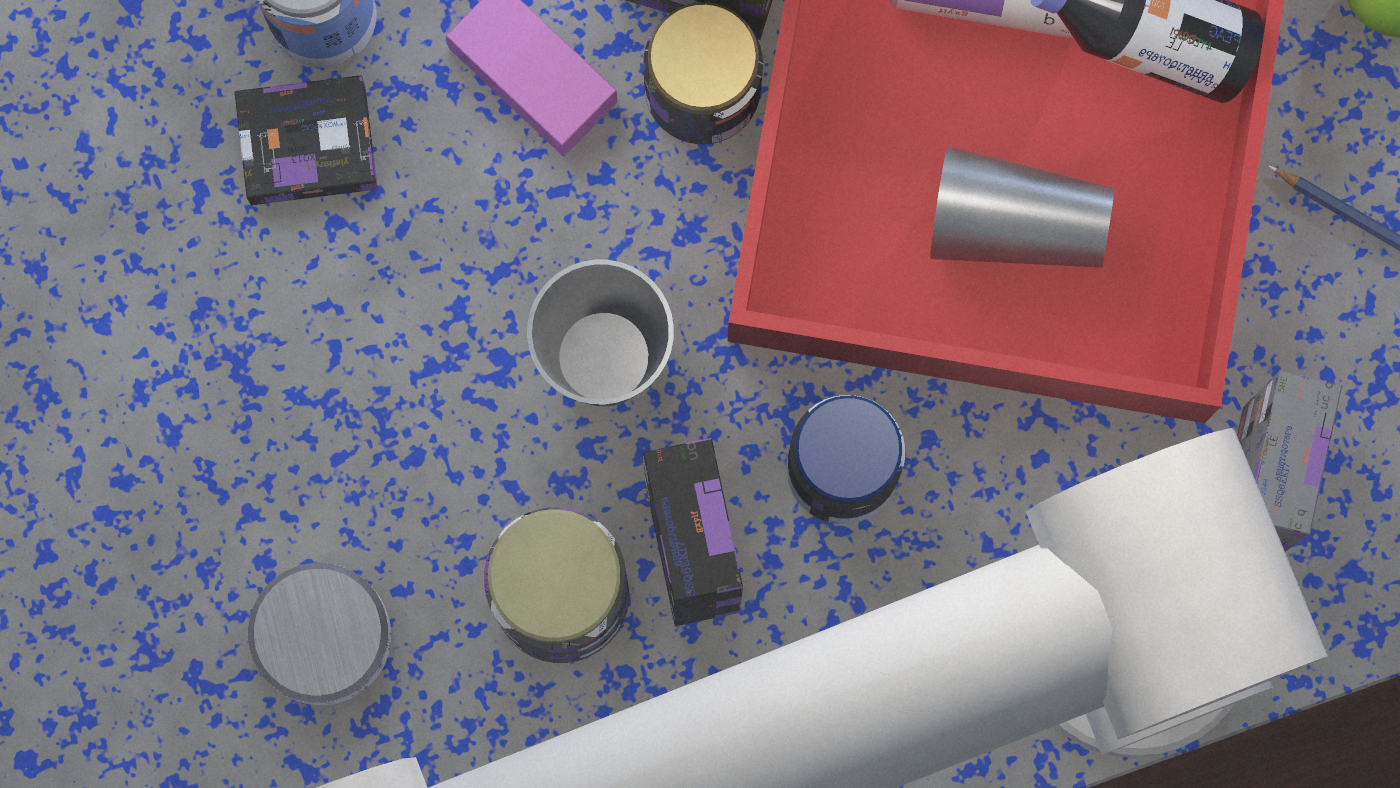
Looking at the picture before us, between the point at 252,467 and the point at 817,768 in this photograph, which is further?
the point at 252,467

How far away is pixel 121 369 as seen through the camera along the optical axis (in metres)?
2.491

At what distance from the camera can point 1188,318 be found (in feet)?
8.186

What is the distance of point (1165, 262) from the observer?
2500 millimetres

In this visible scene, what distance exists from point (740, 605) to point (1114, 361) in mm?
285

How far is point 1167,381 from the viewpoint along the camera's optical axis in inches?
98.01

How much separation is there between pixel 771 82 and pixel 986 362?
21.5 centimetres

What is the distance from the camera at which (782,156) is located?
2.508 meters

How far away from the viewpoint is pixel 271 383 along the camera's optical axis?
8.171 feet

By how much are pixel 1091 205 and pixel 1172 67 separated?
9.6cm

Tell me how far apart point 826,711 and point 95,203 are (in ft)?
2.583

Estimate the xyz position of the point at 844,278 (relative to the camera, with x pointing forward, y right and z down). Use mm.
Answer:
(2498, 90, -72)

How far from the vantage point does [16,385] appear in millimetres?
2490

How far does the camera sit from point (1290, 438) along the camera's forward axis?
2.329 meters

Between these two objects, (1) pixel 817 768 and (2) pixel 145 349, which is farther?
(2) pixel 145 349

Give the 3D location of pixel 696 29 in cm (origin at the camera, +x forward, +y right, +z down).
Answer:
(242.6, -0.2, -22.0)

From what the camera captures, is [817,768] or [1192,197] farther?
[1192,197]
